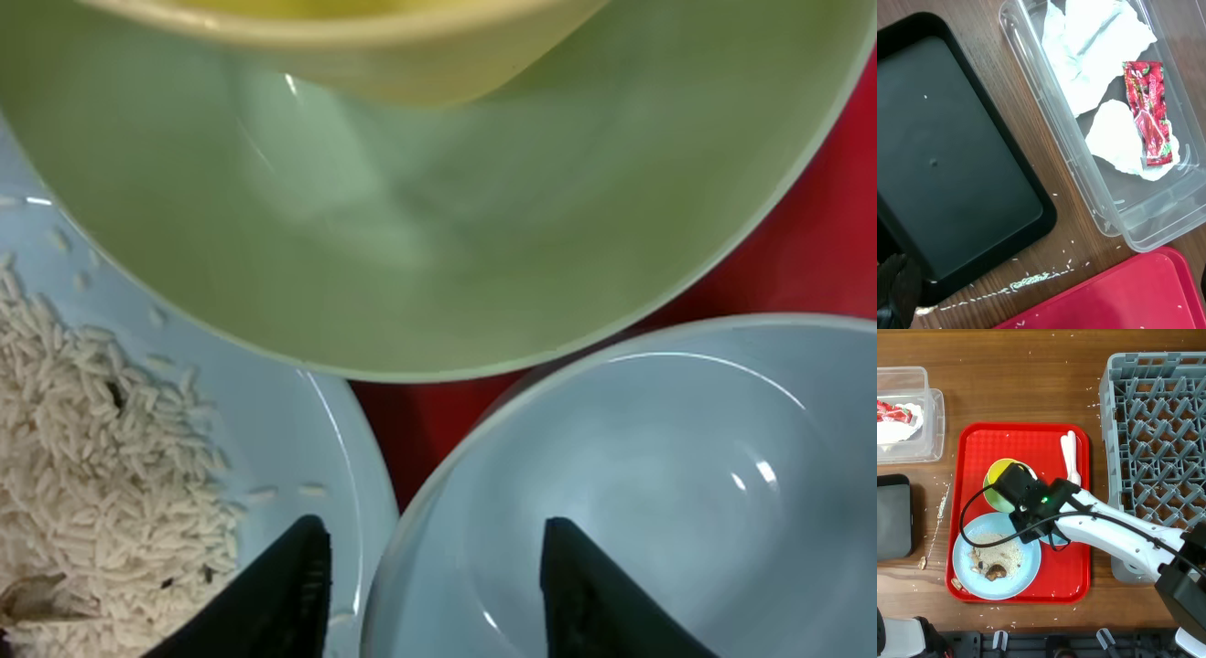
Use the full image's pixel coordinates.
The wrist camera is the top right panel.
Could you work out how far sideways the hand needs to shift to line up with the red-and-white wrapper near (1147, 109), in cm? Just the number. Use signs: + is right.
+10.9

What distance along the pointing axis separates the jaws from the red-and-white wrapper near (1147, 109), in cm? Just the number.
29.7

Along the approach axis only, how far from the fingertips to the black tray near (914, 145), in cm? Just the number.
24.2

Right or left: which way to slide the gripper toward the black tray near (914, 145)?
left

